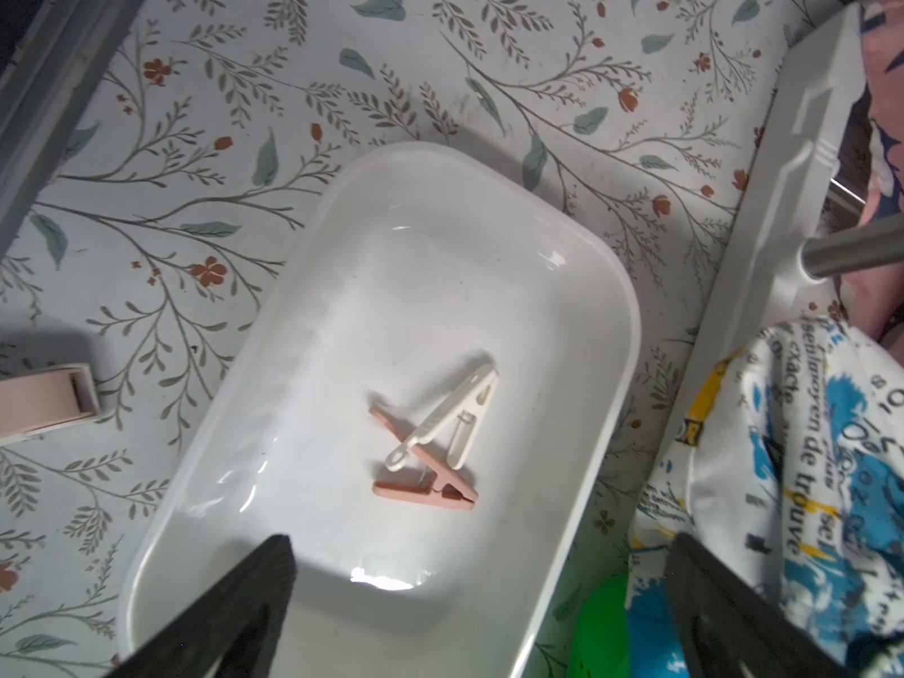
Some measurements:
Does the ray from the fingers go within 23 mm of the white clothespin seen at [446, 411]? no
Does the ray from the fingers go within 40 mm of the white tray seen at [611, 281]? no
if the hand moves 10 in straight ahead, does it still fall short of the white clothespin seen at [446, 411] no
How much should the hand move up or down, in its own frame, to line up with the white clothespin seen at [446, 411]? down: 1.6 in
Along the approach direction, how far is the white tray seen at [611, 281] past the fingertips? ~4.8 in
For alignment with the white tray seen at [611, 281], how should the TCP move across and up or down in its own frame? right: 2.7 in / up: 1.0 in
